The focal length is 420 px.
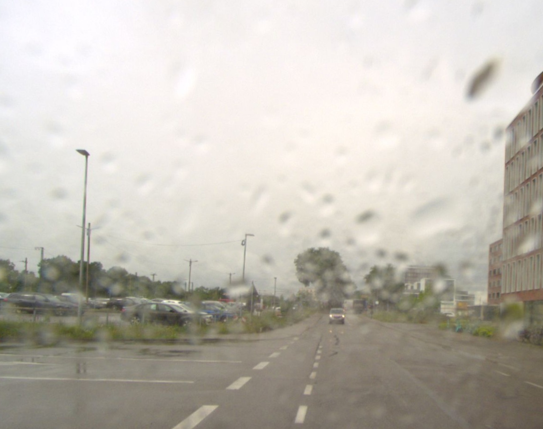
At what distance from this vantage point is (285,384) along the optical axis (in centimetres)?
879

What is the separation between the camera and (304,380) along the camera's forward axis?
9470 millimetres

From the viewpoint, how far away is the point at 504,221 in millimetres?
41940

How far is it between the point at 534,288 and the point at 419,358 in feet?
87.0

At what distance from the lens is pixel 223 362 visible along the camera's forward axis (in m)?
12.7

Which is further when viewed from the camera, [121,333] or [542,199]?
[542,199]

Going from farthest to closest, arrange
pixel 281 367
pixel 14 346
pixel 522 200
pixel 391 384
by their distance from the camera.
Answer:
pixel 522 200
pixel 14 346
pixel 281 367
pixel 391 384

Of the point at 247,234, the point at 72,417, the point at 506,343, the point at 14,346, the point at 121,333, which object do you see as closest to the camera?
the point at 72,417

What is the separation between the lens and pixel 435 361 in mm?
12719

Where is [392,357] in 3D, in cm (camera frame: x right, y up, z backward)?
(398, -462, -1283)

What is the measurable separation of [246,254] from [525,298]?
83.6 ft

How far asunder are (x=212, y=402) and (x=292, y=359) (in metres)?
6.58

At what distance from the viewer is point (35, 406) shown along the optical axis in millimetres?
7246

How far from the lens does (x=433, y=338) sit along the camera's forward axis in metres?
25.3

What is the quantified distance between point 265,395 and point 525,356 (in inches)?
532

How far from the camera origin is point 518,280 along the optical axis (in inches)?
1439

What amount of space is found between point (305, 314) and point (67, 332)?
135 ft

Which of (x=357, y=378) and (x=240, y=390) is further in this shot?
(x=357, y=378)

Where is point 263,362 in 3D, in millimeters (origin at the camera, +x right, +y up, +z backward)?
(-195, -4624, -12905)

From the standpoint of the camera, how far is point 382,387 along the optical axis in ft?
26.0

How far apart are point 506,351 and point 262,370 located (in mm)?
12981

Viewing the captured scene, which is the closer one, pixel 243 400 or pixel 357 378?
pixel 243 400

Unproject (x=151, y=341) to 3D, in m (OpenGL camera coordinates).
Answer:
(-5.26, -5.74, -19.33)
